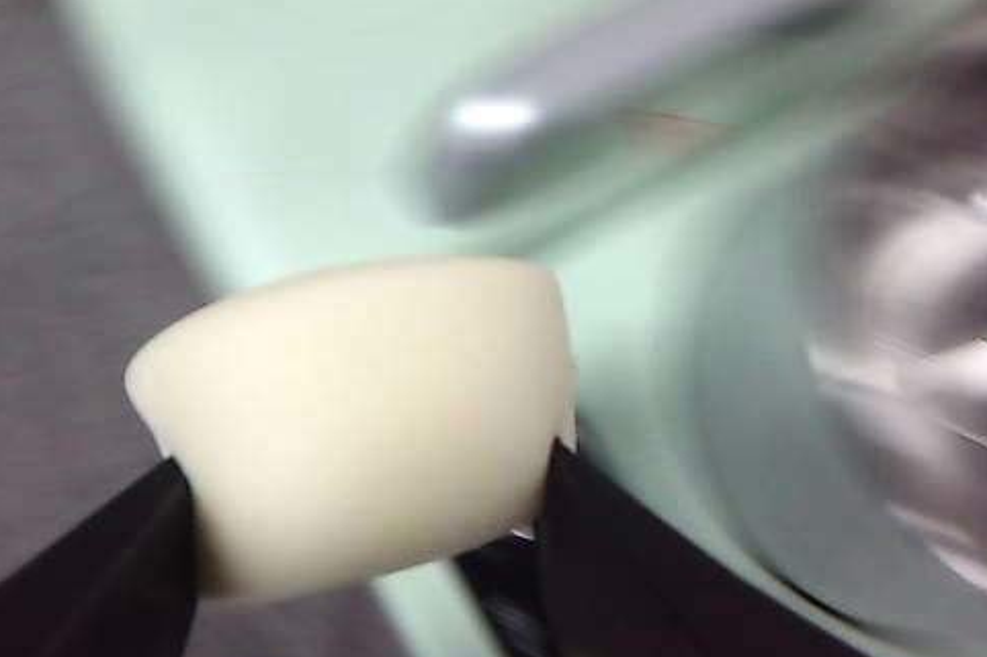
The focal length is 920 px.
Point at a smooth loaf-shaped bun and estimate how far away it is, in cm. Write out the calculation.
Pixel: (361, 418)
Opposite edges: (185, 470), (569, 359)
Span in the image = √((569 − 185)² + (470 − 359)²) = 400 px
True span ≈ 5.0 cm
Depth = focal length × true span / span in the image = 920 × 5.0 / 400 = 11.5 cm
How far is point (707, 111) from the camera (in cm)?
25.9
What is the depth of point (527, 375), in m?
0.113
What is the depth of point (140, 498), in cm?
10.3
